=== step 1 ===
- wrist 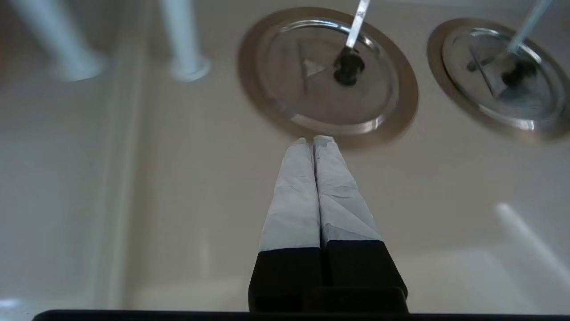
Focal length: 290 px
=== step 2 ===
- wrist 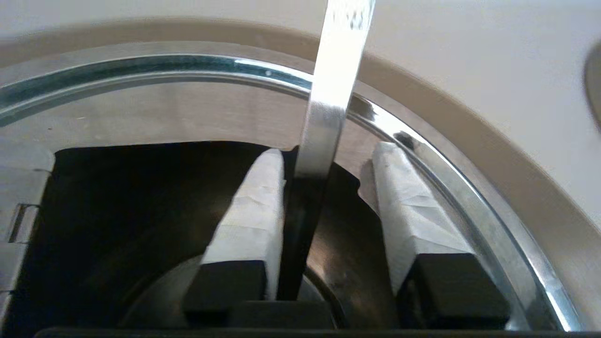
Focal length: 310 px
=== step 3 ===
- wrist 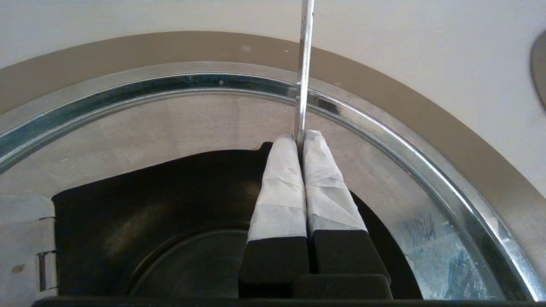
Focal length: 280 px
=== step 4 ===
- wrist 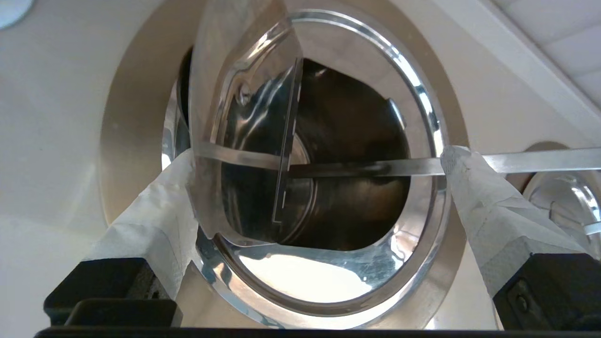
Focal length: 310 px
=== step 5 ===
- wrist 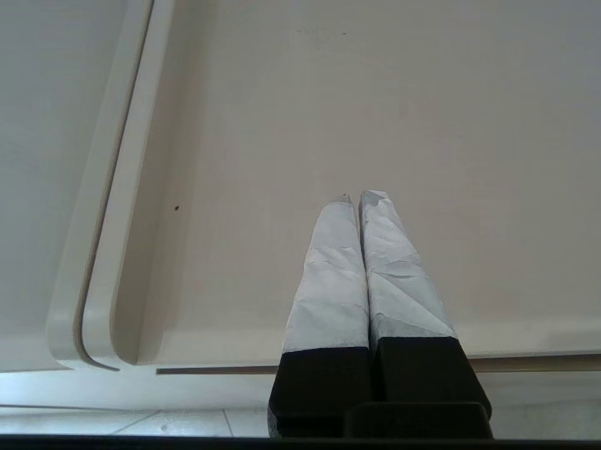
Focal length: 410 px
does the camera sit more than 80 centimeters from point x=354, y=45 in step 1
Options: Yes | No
No
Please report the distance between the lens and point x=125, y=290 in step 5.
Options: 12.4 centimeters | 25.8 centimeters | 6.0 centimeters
25.8 centimeters
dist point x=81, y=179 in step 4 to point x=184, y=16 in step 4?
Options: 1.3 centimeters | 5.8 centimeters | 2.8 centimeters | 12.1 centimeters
12.1 centimeters
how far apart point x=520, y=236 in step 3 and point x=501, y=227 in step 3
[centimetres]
1.3 centimeters
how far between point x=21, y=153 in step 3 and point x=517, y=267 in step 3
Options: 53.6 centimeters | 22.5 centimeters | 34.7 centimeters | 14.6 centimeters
22.5 centimeters
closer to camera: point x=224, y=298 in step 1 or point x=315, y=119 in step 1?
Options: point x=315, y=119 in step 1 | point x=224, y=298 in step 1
point x=224, y=298 in step 1
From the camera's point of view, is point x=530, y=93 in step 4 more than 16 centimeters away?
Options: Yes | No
Yes
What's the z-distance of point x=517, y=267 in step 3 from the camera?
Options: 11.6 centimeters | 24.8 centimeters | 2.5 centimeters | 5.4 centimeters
11.6 centimeters
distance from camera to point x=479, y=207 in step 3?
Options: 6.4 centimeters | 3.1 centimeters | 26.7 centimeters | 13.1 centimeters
13.1 centimeters
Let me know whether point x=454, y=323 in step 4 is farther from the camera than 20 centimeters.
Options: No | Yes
Yes
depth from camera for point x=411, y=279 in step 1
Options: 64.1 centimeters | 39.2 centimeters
39.2 centimeters
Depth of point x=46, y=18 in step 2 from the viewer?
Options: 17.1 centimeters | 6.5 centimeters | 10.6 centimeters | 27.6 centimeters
17.1 centimeters
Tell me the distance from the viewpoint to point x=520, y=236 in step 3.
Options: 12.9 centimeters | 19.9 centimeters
12.9 centimeters
